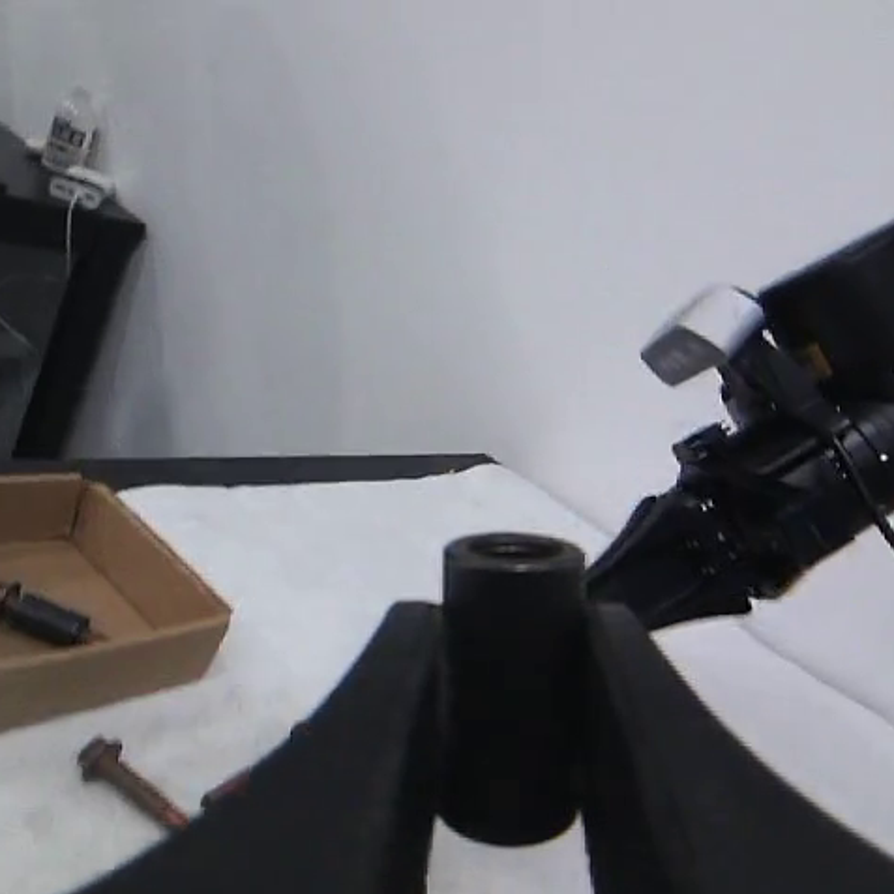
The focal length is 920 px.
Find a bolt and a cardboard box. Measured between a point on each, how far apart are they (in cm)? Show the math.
Bolt: pixel (100, 759), depth ≈ 39.5 cm
Cardboard box: pixel (49, 533), depth ≈ 55.0 cm
Offset across the image ≈ 12.1 cm
Depth offset = 55.0 - 39.5 = 15.5 cm
Total distance = √(offset across the image² + depth offset²) = √(12.1² + 15.5²) = 19.7 cm
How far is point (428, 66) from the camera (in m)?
1.013
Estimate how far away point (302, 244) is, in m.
1.173
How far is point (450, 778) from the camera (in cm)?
10.7
